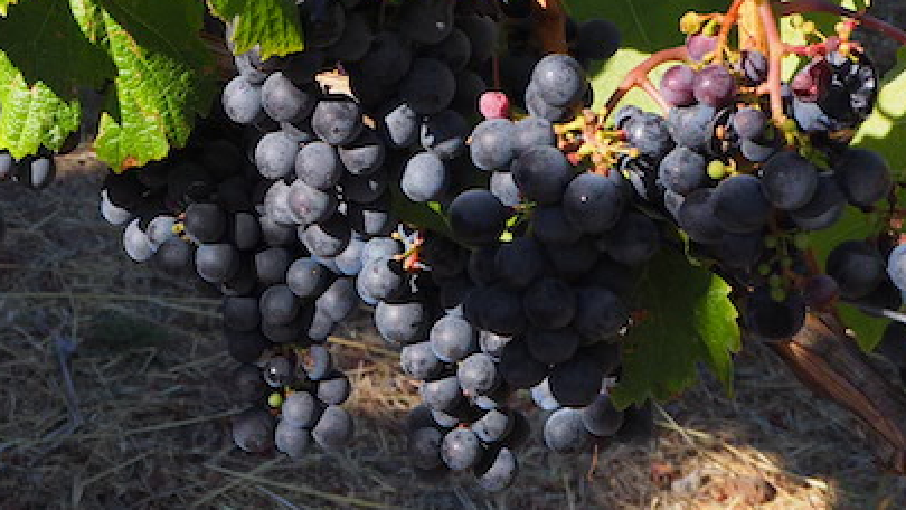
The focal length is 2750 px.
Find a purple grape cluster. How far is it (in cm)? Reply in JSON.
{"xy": [757, 166], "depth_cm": 88.5}
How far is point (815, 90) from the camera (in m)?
0.884
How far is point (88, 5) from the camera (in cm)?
97.2
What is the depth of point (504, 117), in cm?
94.3
